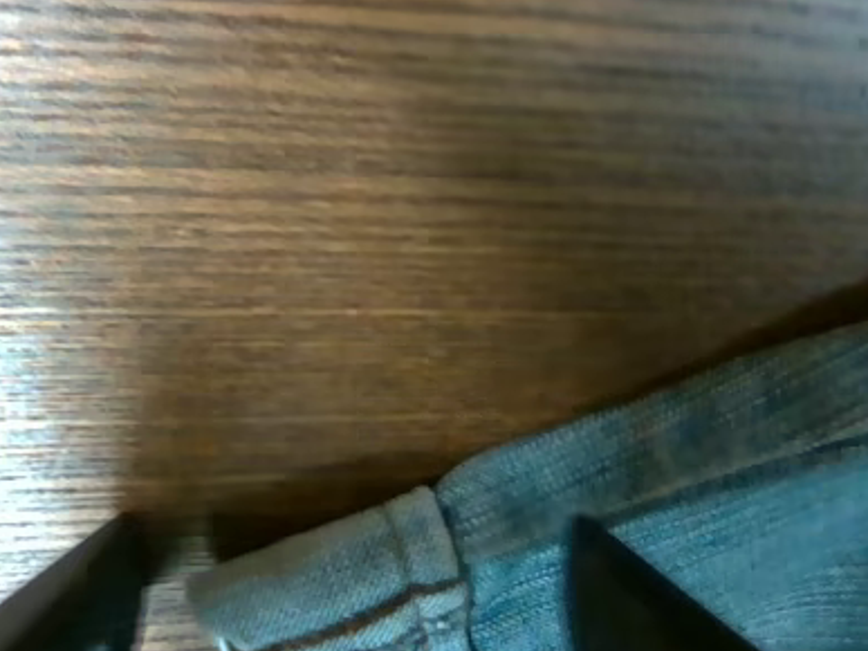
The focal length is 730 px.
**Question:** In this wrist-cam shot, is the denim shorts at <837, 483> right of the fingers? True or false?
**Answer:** True.

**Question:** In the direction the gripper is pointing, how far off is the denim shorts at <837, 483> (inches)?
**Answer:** 0.3 in.

